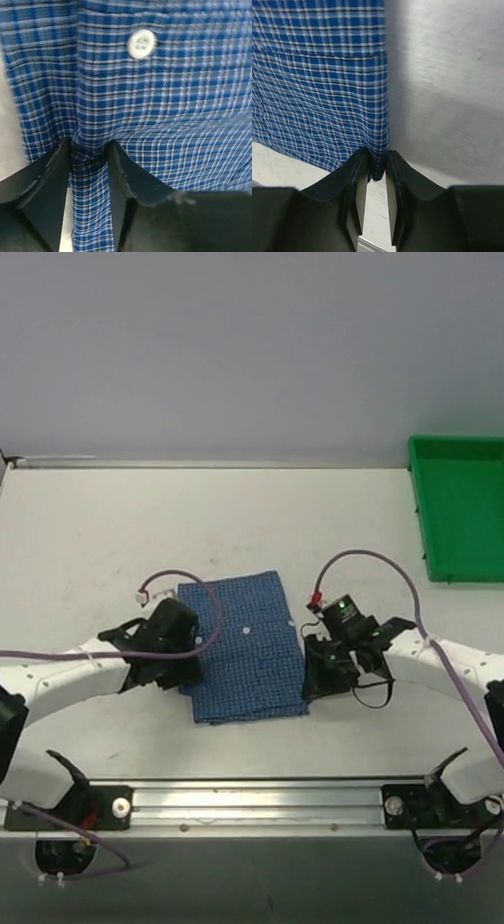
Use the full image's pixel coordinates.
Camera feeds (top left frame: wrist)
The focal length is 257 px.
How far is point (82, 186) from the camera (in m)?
0.157
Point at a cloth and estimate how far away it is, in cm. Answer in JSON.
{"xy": [90, 170], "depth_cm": 15.4}
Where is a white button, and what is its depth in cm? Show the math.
Position in the image: (142, 44)
Edge pixels: (130, 55), (153, 32)
Size in the image = √((153 - 130)² + (55 - 32)²) = 33 px
Actual size ≈ 1.6 cm
Distance = focal length · actual size / size in the image = 257 · 1.6 / 33 = 12.5 cm
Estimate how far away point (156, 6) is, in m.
0.119
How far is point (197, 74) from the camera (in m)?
0.139
